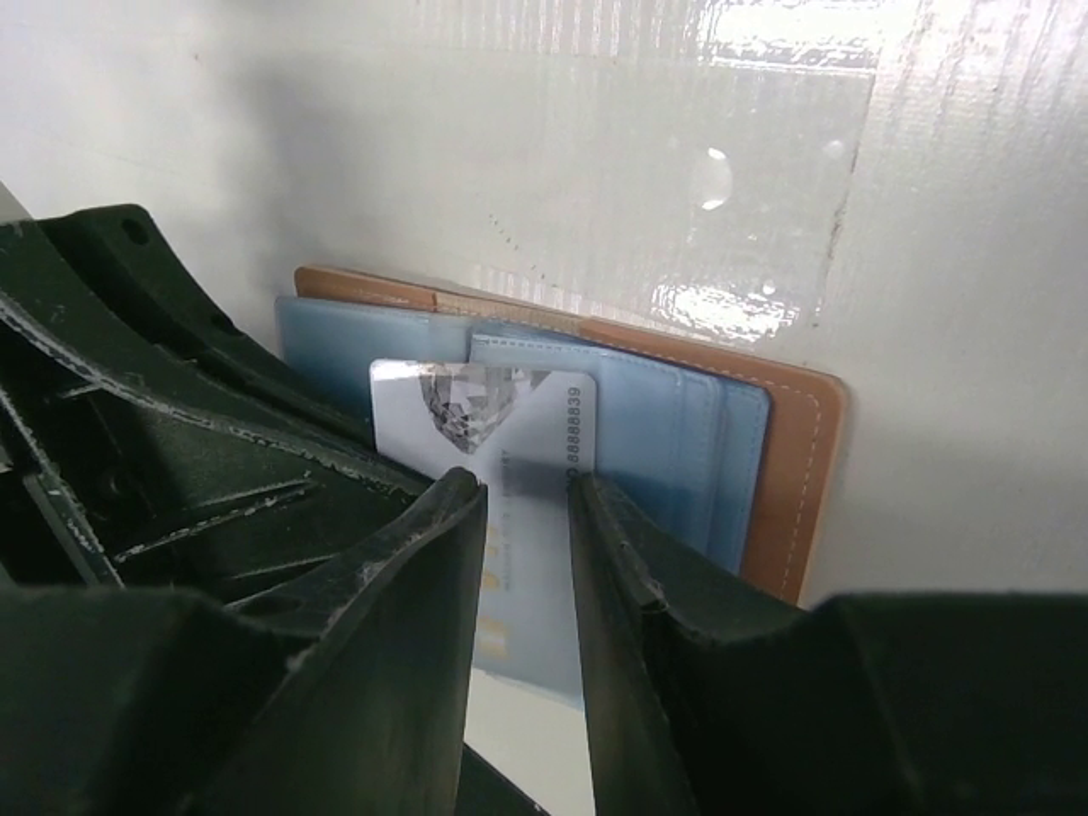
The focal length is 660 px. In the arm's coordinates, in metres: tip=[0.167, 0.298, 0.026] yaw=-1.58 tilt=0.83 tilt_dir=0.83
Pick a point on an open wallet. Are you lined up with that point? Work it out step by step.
Open wallet: at (786, 446)
Going straight down, the gripper lands at: (549, 477)
Offset right in the image ≈ 0.050 m
Offset up in the image ≈ 0.020 m
Image right, in the arm's axes = (cos(yaw), sin(yaw)) = (cos(-1.58), sin(-1.58)) = (-0.009, -1.000)
Image up, in the arm's axes = (-sin(yaw), cos(yaw)) = (1.000, -0.009)
Move = offset right * image right + offset up * image up = 0.050 * (-0.009, -1.000) + 0.020 * (1.000, -0.009) = (0.020, -0.050) m
Goal = tip + move = (0.167, 0.298) + (0.020, -0.050) = (0.187, 0.248) m
Distance to move = sqrt(0.020^2 + (-0.050)^2) = 0.054 m
Lined up (within 0.02 m)? 0.054 >= 0.02, so no
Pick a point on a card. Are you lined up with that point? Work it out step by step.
Card: at (485, 402)
Going straight down, the gripper lands at: (549, 477)
Offset right in the image ≈ -0.017 m
Offset up in the image ≈ 0.016 m
Image right, in the arm's axes = (cos(yaw), sin(yaw)) = (cos(-1.58), sin(-1.58)) = (-0.009, -1.000)
Image up, in the arm's axes = (-sin(yaw), cos(yaw)) = (1.000, -0.009)
Move = offset right * image right + offset up * image up = -0.017 * (-0.009, -1.000) + 0.016 * (1.000, -0.009) = (0.016, 0.017) m
Goal = tip + move = (0.167, 0.298) + (0.016, 0.017) = (0.183, 0.315) m
Distance to move = sqrt(0.016^2 + 0.017^2) = 0.023 m
Lined up (within 0.02 m)? 0.023 >= 0.02, so no
